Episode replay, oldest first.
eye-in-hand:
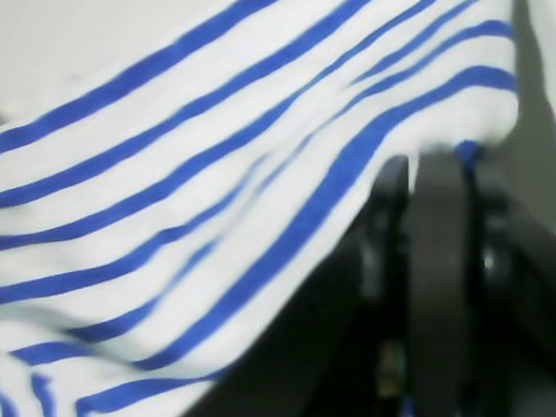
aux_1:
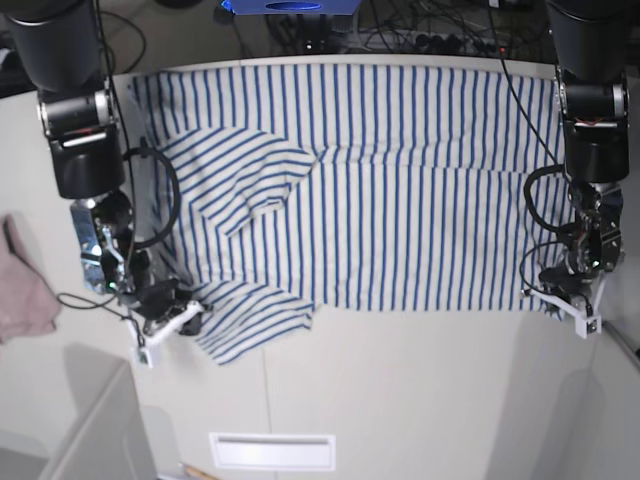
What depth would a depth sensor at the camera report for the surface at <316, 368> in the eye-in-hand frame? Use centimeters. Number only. 7.3
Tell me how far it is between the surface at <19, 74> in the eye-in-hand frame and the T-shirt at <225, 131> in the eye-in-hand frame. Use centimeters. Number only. 8.4
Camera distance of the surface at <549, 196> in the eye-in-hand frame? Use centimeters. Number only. 15.6
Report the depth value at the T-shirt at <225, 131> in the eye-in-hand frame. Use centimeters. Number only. 20.1
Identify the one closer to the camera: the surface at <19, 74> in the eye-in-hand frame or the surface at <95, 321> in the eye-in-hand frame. surface at <95, 321> in the eye-in-hand frame
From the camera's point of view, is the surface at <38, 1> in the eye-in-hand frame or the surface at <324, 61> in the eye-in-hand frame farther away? surface at <38, 1> in the eye-in-hand frame
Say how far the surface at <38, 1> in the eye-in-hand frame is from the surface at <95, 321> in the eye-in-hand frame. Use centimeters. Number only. 11.0
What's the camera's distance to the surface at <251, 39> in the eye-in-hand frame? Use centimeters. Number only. 19.8
